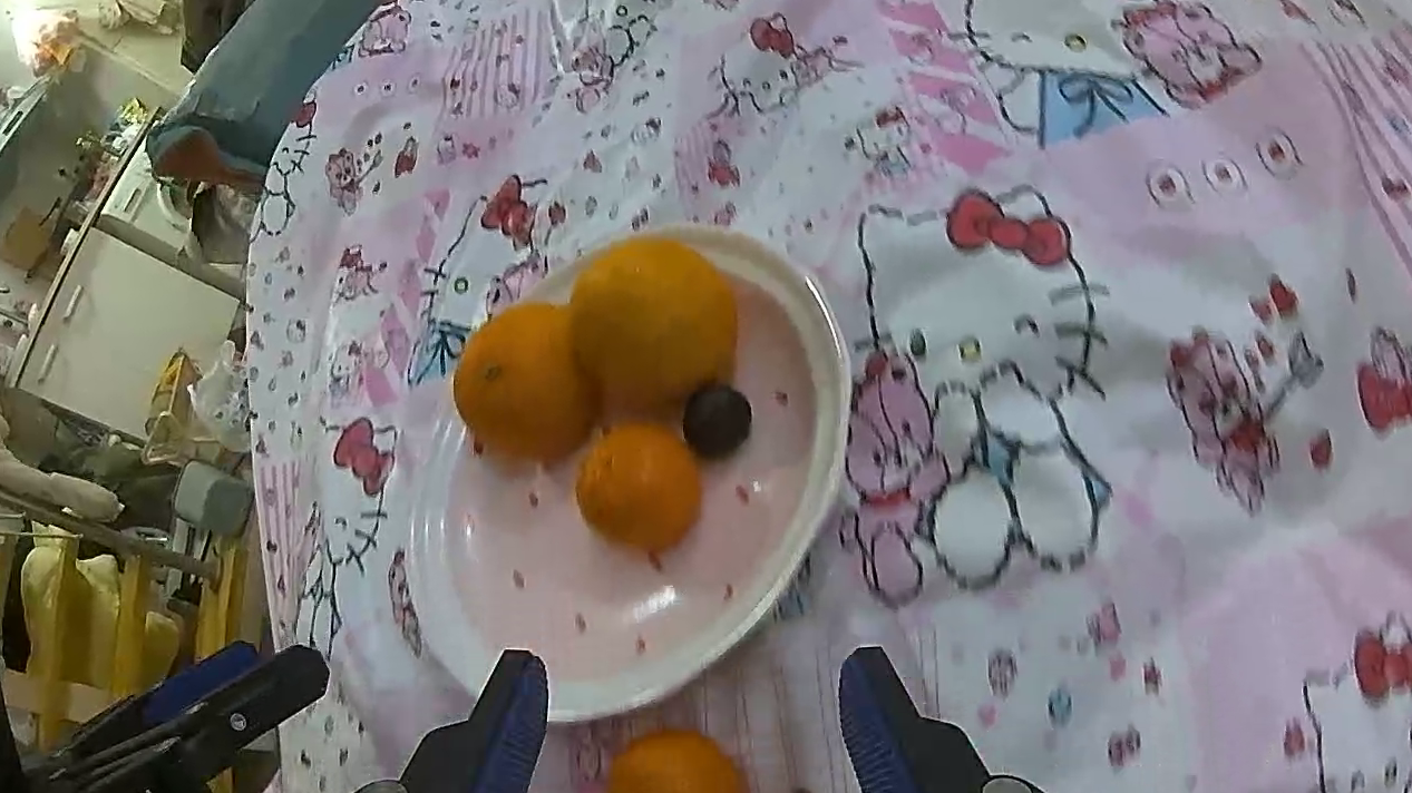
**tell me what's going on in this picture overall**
a pale pink plate with some orange fruits and a small dark round item sits on a table covered with a pink and white cartoon cat tablecloth. another orange fruit is partly visible near the bottom edge. off to the left there's a cluttered room with a white cabinet and some yellow railings.

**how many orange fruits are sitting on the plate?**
three

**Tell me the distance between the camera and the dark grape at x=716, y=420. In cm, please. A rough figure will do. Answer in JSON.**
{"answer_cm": 24}

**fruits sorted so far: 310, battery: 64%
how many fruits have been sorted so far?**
310 fruits

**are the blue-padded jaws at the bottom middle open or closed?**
the gripper is open, with its jaws spread apart.

